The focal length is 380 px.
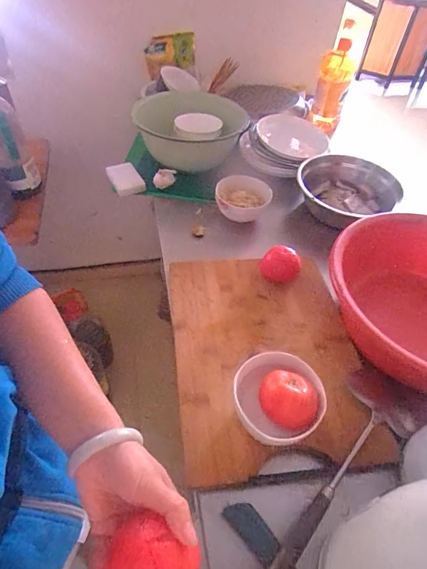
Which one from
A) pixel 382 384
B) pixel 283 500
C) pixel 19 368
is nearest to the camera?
pixel 19 368

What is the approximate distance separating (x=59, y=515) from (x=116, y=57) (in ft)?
3.81

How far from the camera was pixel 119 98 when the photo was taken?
3.680 ft

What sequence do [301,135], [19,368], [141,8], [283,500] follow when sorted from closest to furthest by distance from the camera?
[19,368] < [283,500] < [301,135] < [141,8]

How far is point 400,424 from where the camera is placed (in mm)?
531

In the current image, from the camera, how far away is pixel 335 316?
631 mm

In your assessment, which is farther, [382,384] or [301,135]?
[301,135]

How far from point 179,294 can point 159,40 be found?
2.708ft

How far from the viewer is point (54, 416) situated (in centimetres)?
32.4

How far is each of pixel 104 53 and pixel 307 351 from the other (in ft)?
3.37

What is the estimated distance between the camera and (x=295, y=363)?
0.49m

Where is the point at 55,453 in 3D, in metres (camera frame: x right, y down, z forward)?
(-0.151, 0.162, 0.363)

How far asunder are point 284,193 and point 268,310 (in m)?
0.39

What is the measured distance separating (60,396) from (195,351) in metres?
0.26

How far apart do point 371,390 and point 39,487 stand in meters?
0.44

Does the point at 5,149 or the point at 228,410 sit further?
the point at 5,149

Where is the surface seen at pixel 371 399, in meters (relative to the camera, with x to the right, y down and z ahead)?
(0.219, 0.160, 0.525)

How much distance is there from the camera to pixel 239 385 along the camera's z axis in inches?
19.41

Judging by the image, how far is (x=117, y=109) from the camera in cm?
112.8

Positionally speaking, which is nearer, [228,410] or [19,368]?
[19,368]

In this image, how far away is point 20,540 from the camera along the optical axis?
1.034 feet

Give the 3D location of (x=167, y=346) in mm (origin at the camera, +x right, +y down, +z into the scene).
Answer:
(-184, 250, 1522)

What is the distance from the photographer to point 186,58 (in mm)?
1098
